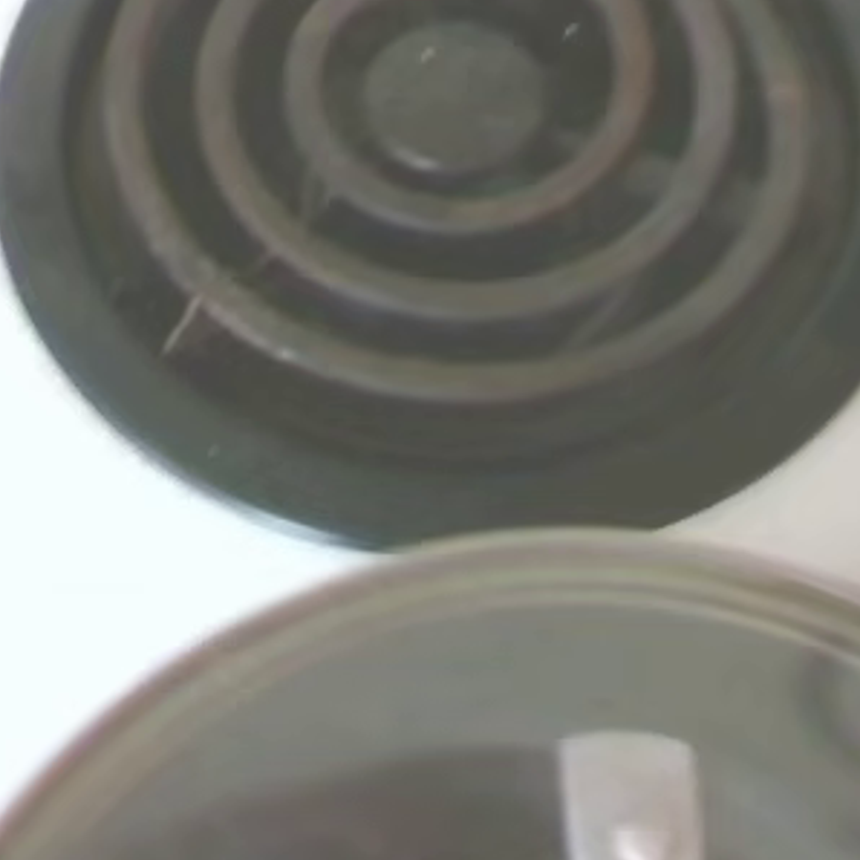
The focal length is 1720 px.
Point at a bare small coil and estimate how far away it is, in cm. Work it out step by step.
Pixel: (457, 125)
Endpoints: (110, 40), (808, 201)
Size in the image = sqrt((808 - 110)^2 + (201 - 40)^2) = 716 px
True size ≈ 14.6 cm
Depth = focal length * true size / size in the image = 1720 * 14.6 / 716 = 35.1 cm
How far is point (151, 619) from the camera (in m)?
0.32
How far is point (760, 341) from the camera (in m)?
0.33
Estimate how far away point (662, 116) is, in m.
0.35
